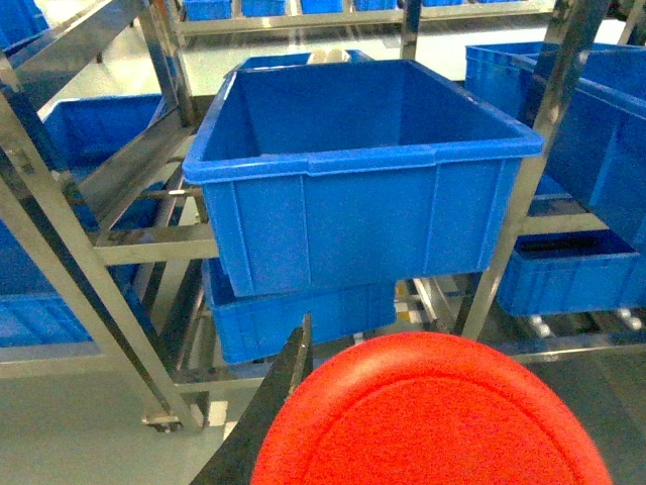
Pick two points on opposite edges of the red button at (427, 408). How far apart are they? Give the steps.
Actual span ≈ 4.9 cm
Endpoints: (281, 408), (568, 408)
Span in pixels = 568 - 281 = 287 px
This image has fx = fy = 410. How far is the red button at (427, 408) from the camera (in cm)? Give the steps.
Depth = focal length · actual span / span in pixels = 410 · 4.9 / 287 = 7.0 cm
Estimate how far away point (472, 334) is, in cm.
83.1
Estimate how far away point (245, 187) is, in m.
0.390
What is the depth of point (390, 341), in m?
0.074
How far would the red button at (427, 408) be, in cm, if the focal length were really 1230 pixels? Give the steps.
Depth = focal length · actual span / span in pixels = 1230 · 4.9 / 287 = 21.0 cm
